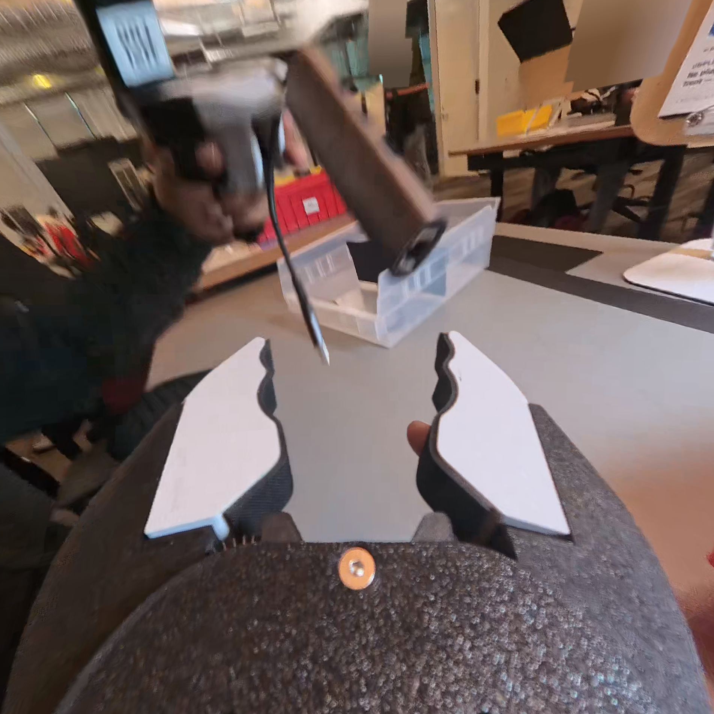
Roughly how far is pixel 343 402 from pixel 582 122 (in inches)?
88.95

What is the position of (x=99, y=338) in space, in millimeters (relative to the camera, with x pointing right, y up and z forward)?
(-259, 18, 304)

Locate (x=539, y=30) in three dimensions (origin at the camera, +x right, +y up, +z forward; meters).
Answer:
(0.862, 1.539, 1.426)

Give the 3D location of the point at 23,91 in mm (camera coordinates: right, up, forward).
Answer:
(-4121, 3275, 3732)

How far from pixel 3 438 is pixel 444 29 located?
254.74 inches

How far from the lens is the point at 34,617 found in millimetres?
47

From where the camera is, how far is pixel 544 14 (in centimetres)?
135.9

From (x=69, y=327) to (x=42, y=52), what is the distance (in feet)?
19.197

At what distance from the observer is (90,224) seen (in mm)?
3625

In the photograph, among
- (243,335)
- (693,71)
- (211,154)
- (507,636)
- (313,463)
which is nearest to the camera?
(507,636)

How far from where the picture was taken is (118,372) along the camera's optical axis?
340 millimetres

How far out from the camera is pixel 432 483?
0.236 feet

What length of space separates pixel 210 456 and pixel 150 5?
303 mm

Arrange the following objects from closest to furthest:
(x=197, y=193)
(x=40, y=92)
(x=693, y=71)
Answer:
(x=197, y=193)
(x=693, y=71)
(x=40, y=92)

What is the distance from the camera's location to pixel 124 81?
0.212 metres

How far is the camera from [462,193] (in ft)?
13.742

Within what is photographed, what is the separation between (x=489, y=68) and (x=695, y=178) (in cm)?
292.7

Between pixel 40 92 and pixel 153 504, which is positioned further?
pixel 40 92

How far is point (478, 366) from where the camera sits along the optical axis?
10.4 centimetres

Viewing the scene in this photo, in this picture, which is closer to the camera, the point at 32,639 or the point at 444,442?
the point at 32,639

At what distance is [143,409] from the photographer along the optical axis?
374 millimetres

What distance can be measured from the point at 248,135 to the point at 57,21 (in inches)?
228.67

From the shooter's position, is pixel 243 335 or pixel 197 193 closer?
pixel 197 193
